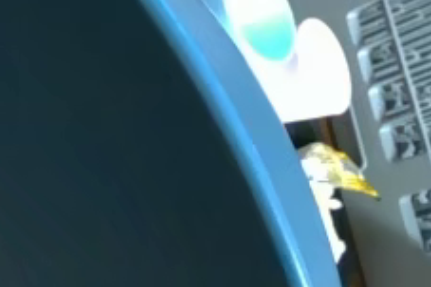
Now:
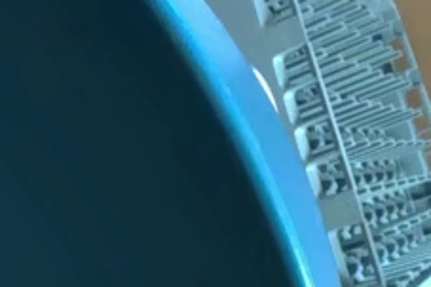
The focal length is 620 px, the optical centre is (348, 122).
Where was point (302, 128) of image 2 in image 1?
[377, 87]
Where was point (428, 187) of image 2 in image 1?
out of view
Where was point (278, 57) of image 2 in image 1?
[352, 14]
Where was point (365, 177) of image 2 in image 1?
out of view
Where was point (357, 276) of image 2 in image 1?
out of view
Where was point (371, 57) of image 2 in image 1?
out of view
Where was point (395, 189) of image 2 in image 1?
out of view
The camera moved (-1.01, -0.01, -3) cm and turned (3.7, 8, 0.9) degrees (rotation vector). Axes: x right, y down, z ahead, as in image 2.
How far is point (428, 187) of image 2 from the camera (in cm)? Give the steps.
Same point in image 1: out of view, so can't triangulate
Depth by eye: about 105.3 cm
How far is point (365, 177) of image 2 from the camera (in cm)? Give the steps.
Same point in image 1: out of view, so can't triangulate
Depth by eye: about 89.2 cm
